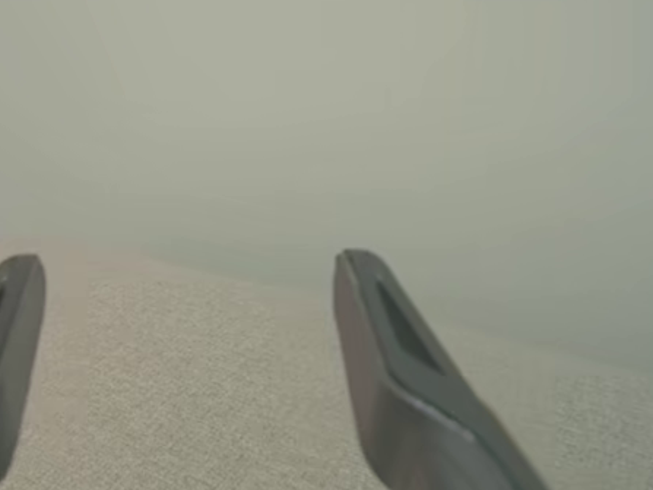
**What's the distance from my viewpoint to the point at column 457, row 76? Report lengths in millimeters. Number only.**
652

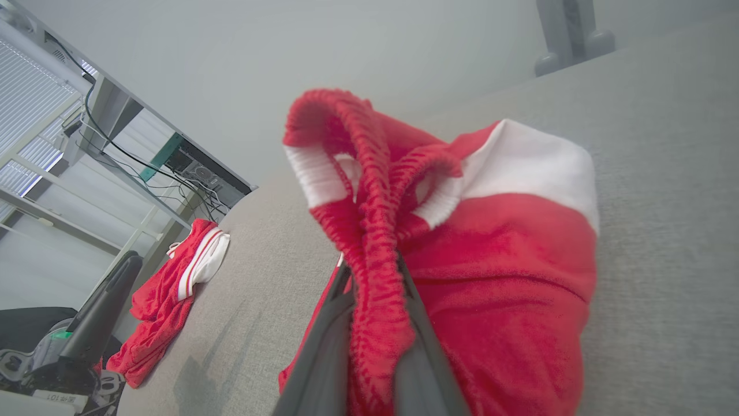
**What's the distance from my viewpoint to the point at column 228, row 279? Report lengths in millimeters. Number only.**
384

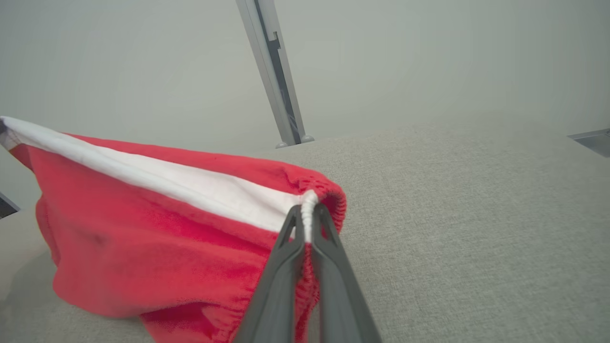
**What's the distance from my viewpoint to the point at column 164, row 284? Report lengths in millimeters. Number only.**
136

